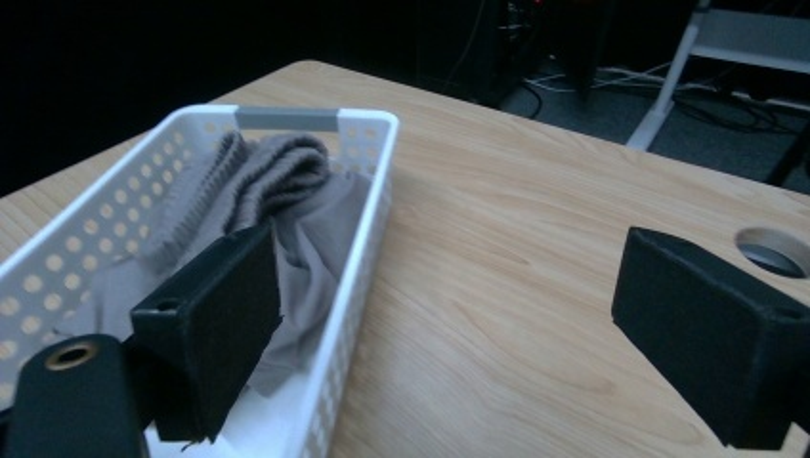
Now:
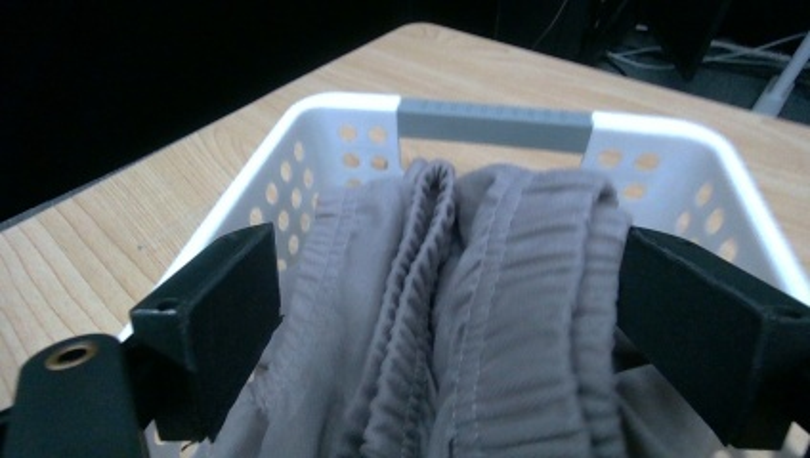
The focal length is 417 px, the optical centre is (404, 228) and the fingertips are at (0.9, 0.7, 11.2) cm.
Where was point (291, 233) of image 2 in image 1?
[173, 186]
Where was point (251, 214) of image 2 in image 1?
[141, 168]
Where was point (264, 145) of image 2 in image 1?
[152, 133]
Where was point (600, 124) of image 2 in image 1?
[341, 114]
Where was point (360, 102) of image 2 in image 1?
[215, 109]
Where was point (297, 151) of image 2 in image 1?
[176, 138]
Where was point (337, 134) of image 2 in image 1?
[203, 128]
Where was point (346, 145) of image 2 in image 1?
[210, 134]
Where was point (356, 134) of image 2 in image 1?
[215, 128]
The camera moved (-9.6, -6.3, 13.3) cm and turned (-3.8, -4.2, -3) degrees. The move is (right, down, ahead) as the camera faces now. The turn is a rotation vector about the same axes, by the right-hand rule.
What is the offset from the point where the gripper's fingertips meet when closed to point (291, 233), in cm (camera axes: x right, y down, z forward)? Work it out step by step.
In image 1: (173, 186)
Lens distortion: small
With the camera's turn undone = (173, 186) rotated by (3.8, 4.2, 3) degrees = (213, 149)
Parallax in y = 149 - 233 = -84 px
Pixels from centre = 149 - 228 = -79 px
Depth = (focal length * move down - pixels from centre * move ahead) / parallax = (417 * (-6.3) - (-79) * 13.3) / (-84) = (-2627.1 - (-1050.7)) / (-84) = -1576.4 / (-84) = 18.8 cm
Right of the camera = (x - centre x) * depth / focal length = (291 - 404) * 18.8 / 417 = -5.1 cm
Down from the camera = (y - centre y) * depth / focal length = (233 - 228) * 18.8 / 417 = 0.2 cm
Offset = (right, down, depth) - fingertips = (-5.1, 0.2, 18.8) - (0.9, 0.7, 11.2) = (-6.0, -0.5, 7.6) cm
Is that point where the fingertips would close? no
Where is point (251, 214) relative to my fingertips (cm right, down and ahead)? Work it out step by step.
In image 1: (141, 168)
Lens distortion: small
With the camera's turn undone = (141, 168) rotated by (3.8, 4.2, 3) degrees = (183, 130)
Parallax in y = 130 - 214 = -84 px
Pixels from centre = 130 - 228 = -98 px
Depth = (focal length * move down - pixels from centre * move ahead) / parallax = (417 * (-6.3) - (-98) * 13.3) / (-84) = (-2627.1 - (-1303.4)) / (-84) = -1323.7 / (-84) = 15.8 cm
Right of the camera = (x - centre x) * depth / focal length = (251 - 404) * 15.8 / 417 = -5.8 cm
Down from the camera = (y - centre y) * depth / focal length = (214 - 228) * 15.8 / 417 = -0.5 cm
Offset = (right, down, depth) - fingertips = (-5.8, -0.5, 15.8) - (0.9, 0.7, 11.2) = (-6.7, -1.2, 4.6) cm
Is that point where the fingertips would close? no
